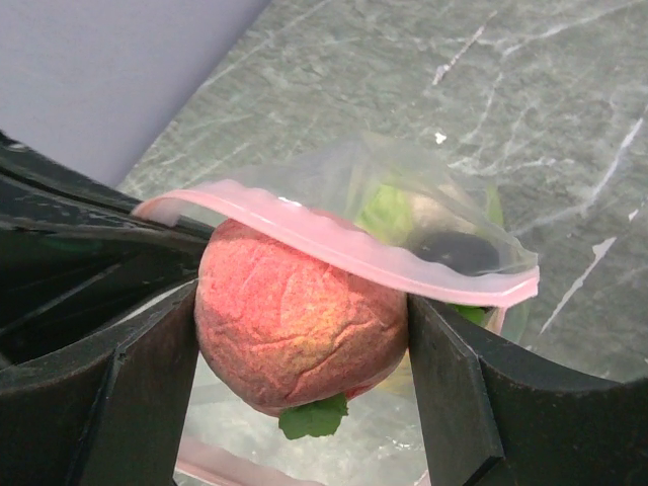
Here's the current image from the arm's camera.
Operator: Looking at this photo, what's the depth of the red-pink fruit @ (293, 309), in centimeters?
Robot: roughly 12.2 cm
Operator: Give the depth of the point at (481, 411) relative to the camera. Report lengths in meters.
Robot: roughly 0.081 m
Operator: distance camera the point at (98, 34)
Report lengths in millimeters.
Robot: roughly 490 mm
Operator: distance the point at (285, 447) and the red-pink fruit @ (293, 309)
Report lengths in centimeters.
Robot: roughly 33.0 cm
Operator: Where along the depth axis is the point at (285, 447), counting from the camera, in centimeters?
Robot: roughly 40.4 cm
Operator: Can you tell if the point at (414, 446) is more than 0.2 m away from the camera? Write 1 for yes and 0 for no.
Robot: 1
